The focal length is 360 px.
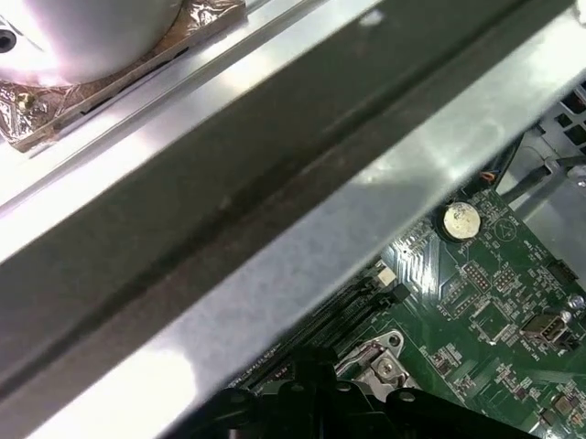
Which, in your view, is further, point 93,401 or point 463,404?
point 463,404

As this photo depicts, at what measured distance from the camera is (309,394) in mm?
104

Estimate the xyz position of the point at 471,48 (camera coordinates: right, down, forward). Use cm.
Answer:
(1.8, -1.8, 3.6)

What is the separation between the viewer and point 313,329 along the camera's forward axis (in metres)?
0.18

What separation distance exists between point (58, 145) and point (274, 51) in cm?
14.0

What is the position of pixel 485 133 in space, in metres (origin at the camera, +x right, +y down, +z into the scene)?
(0.019, -0.009, 0.035)

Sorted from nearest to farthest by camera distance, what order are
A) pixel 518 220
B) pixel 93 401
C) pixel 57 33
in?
pixel 93 401
pixel 57 33
pixel 518 220

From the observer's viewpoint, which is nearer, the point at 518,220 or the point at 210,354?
the point at 210,354

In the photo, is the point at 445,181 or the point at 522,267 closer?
the point at 445,181

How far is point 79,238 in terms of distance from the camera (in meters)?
0.03

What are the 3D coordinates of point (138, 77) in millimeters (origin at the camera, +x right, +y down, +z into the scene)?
(-94, -89, 218)

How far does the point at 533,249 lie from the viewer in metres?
0.19

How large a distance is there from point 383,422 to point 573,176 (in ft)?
0.70

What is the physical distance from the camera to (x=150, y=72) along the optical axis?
8.67 inches

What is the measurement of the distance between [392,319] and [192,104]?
16.6cm

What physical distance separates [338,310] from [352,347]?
0.02 metres

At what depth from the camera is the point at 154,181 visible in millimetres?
31

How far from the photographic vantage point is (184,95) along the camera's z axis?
0.22m

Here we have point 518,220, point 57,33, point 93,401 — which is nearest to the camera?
point 93,401

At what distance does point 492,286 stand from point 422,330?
0.148 ft

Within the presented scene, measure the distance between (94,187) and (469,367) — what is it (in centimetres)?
22.3

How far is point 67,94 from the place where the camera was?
0.21 meters

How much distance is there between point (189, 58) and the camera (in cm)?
22.2
